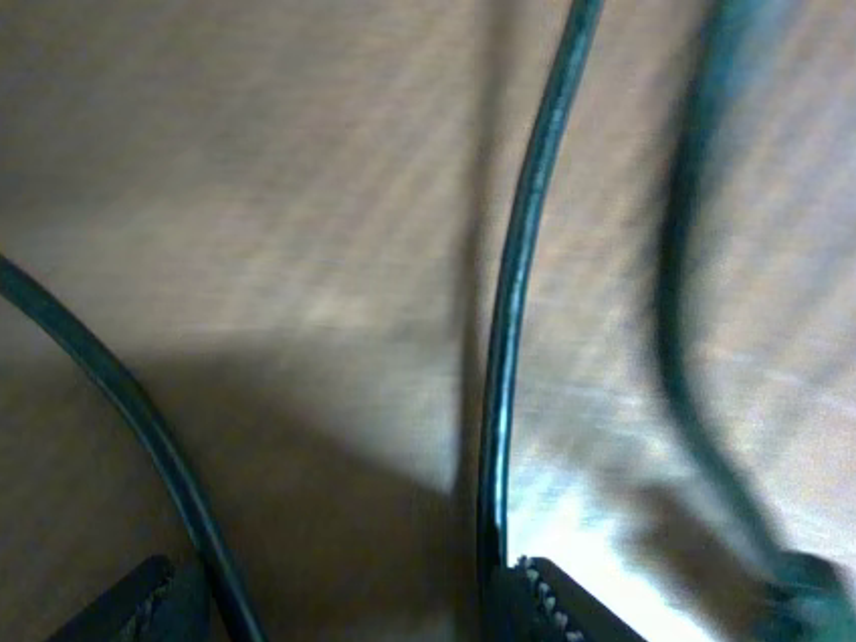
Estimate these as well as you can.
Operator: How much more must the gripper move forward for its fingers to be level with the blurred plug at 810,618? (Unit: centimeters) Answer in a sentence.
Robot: The blurred plug at 810,618 lies ahead of the gripper tips, along the gripper axis, by 0.6 cm.
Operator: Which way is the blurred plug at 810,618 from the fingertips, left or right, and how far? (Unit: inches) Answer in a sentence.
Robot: The side-to-side move that centers the gripper on the blurred plug at 810,618 is 3.0 in to the right.
